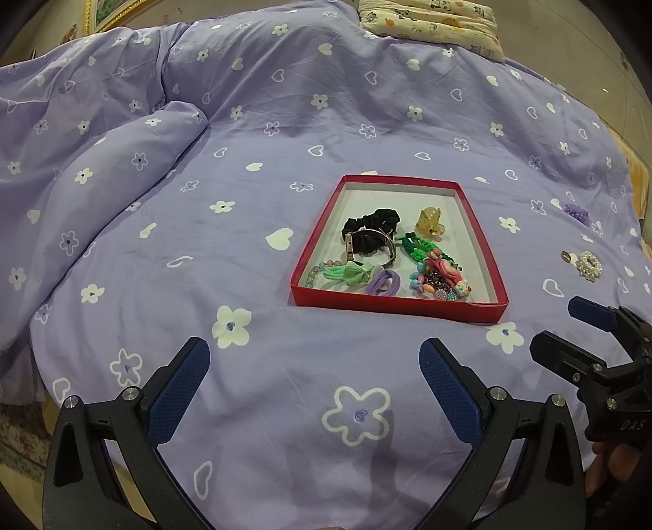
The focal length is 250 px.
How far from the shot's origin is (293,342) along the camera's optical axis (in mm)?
202

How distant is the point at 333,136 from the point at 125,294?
52.2 centimetres

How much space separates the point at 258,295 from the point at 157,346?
12.1 cm

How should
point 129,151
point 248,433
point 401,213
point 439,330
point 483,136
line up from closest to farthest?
point 248,433 < point 439,330 < point 401,213 < point 129,151 < point 483,136

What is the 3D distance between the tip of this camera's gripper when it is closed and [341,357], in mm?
56

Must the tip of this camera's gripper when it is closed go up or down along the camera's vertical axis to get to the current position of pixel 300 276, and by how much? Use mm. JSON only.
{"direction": "up", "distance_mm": 26}

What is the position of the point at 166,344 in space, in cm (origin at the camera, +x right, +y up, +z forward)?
(-15.0, -7.7, 21.3)

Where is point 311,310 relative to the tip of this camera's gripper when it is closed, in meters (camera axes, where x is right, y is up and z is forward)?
(-0.003, -0.004, 0.097)

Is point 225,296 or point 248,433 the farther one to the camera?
point 225,296

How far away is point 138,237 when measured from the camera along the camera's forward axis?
1.139ft

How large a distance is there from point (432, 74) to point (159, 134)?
0.719m

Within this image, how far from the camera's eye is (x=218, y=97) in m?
0.569

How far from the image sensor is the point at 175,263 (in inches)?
11.51

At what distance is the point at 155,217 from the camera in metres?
0.390

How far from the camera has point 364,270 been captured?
0.799 ft

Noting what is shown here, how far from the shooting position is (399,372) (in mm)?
154

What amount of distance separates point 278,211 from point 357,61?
456mm

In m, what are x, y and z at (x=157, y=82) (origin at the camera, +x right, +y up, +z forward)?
(-0.514, 0.607, 0.527)

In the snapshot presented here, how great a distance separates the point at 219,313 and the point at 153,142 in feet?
1.674

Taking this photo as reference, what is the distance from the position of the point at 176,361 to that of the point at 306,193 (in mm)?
376

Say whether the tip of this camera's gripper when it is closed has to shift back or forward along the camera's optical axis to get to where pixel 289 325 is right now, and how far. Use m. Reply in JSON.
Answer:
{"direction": "forward", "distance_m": 0.085}

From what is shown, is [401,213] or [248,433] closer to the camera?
[248,433]

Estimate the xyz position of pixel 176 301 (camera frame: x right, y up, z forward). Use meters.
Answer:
(-0.152, -0.037, 0.245)

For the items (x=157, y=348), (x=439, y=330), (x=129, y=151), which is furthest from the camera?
(x=129, y=151)

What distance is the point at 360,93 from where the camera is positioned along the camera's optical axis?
502 mm

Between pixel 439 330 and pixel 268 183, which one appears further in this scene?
pixel 268 183

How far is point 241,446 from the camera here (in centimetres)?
13.9
